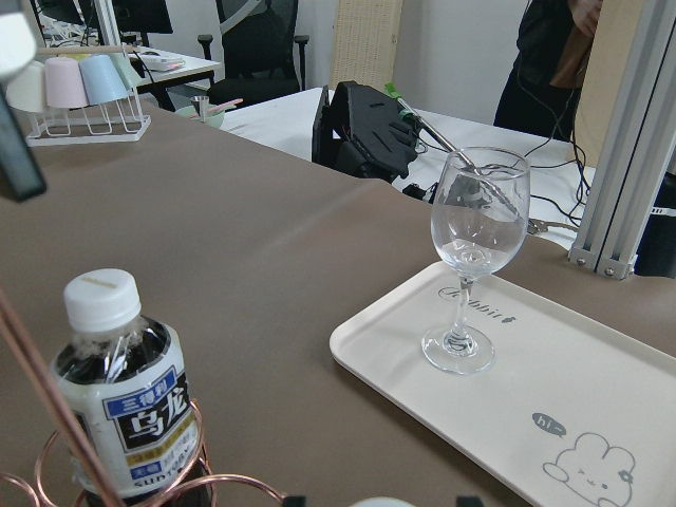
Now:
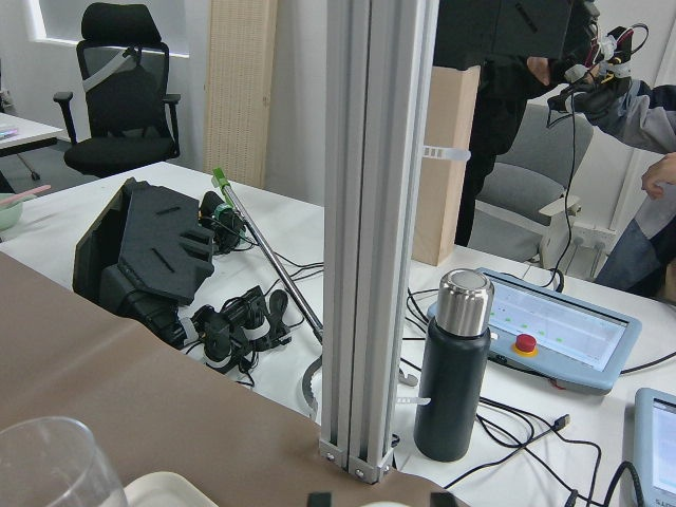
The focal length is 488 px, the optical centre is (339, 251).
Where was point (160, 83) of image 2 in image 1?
[288, 25]
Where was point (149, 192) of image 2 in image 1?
[360, 90]
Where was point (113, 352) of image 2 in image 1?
[369, 198]
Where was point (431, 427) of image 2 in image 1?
[643, 267]
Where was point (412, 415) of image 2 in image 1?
hidden
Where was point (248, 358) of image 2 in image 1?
hidden
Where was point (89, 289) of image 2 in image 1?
[323, 163]
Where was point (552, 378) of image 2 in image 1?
out of view
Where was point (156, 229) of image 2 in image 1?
[371, 118]
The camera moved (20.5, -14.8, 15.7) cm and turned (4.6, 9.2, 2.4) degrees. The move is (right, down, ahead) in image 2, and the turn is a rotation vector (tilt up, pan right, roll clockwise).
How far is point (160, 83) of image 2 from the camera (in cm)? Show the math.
Same point in image 1: (288, 25)
Lens distortion: small
Corrected for the turn = (288, 25) rotated by (-4.6, -9.2, -2.4) degrees = (201, 69)
Disparity in x = 201 - 160 = 41 px
Pixels from centre = 201 - 339 = -138 px
Depth = (focal length × move right - pixels from centre × move ahead) / disparity = (488 × 20.5 - (-138) × 15.7) / 41 = (10004 - (-2166.6)) / 41 = 12170.6 / 41 = 296.8 cm
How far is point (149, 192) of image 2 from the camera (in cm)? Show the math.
Same point in image 1: (360, 90)
Lens distortion: small
Corrected for the turn = (360, 90) rotated by (-4.6, -9.2, -2.4) degrees = (276, 132)
Disparity in x = 276 - 149 = 127 px
Pixels from centre = 276 - 339 = -63 px
Depth = (focal length × move right - pixels from centre × move ahead) / disparity = (488 × 20.5 - (-63) × 15.7) / 127 = (10004 - (-989.1)) / 127 = 10993.1 / 127 = 86.6 cm
